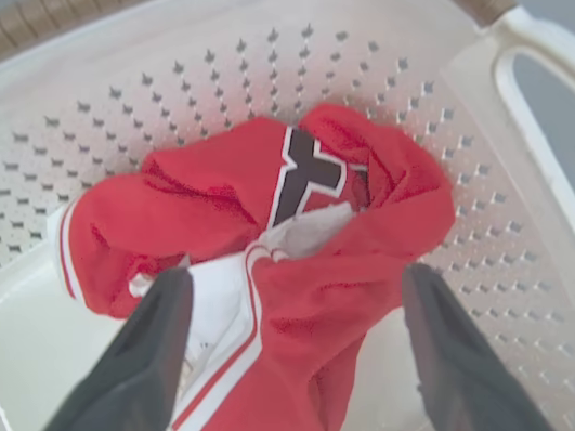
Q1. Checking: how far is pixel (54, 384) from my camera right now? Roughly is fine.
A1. Approx. 29cm

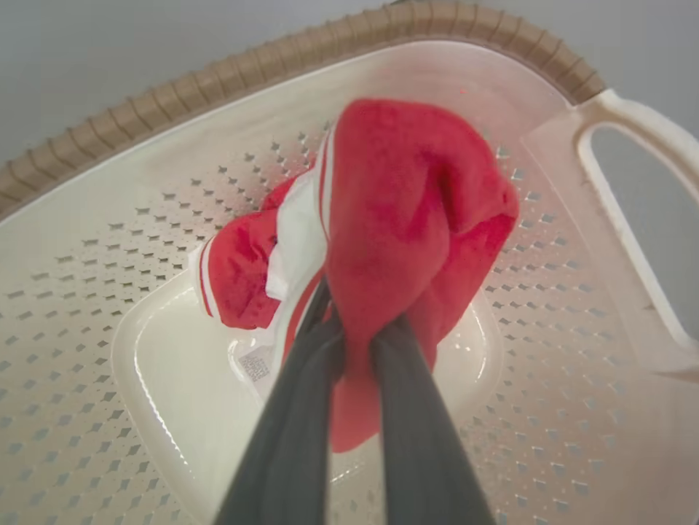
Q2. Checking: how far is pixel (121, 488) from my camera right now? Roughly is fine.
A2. Approx. 20cm

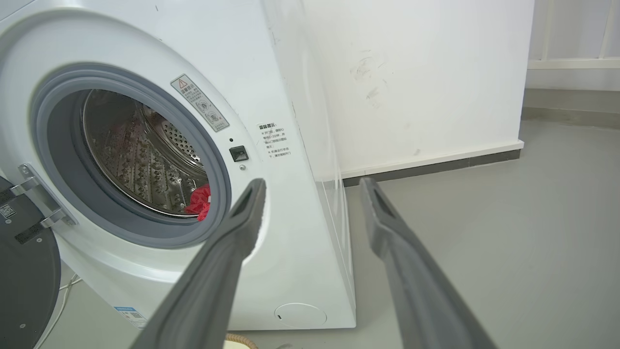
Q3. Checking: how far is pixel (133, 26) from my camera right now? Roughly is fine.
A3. Approx. 25cm

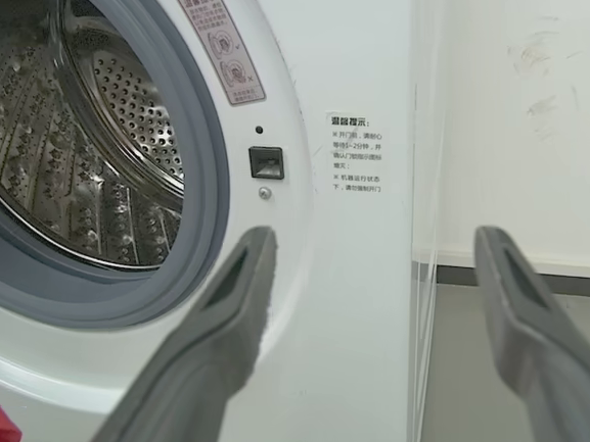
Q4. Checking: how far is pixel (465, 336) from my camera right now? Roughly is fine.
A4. Approx. 87cm

